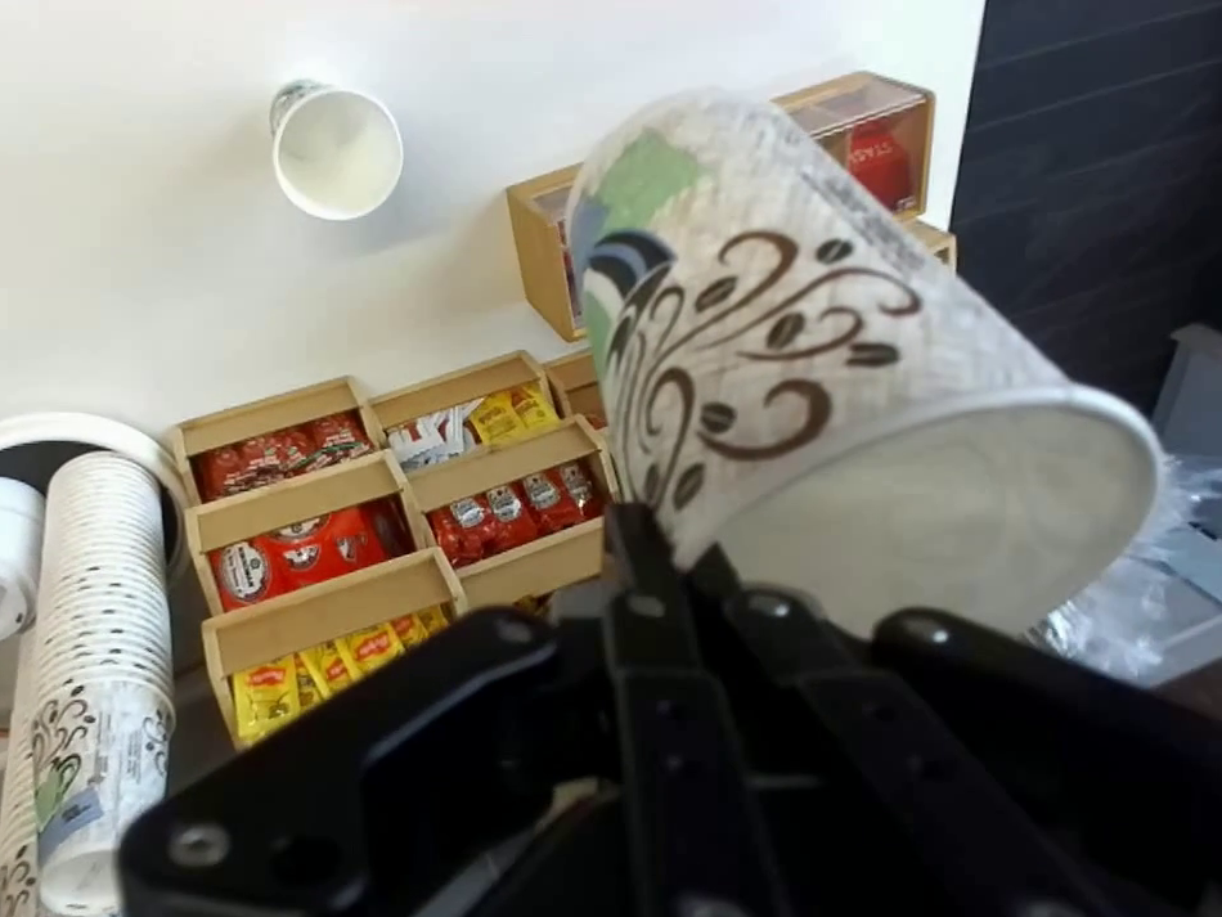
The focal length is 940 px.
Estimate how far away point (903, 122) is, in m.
0.811
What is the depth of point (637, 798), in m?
0.084
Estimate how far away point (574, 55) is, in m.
0.764
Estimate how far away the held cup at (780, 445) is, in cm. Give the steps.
True size ≈ 6.4 cm
Endpoints: (678, 566), (936, 261)
Size in the image = √((936 - 678)² + (566 - 261)²) = 399 px
Depth = focal length × true size / size in the image = 940 × 6.4 / 399 = 15.1 cm
